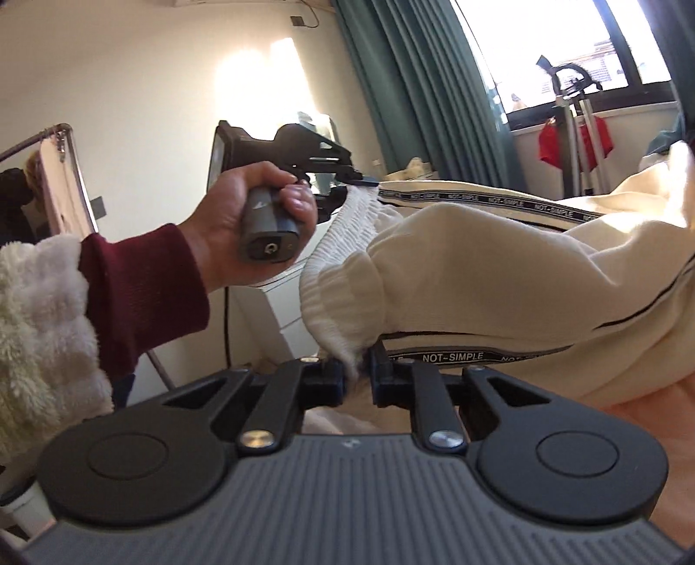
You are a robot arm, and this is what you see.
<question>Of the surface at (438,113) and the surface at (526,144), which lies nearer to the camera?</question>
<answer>surface at (526,144)</answer>
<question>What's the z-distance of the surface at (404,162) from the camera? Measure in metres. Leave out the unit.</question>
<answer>2.02</answer>
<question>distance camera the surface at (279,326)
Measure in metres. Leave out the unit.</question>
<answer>1.20</answer>
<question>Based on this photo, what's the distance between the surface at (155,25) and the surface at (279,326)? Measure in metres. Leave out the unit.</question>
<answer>1.64</answer>
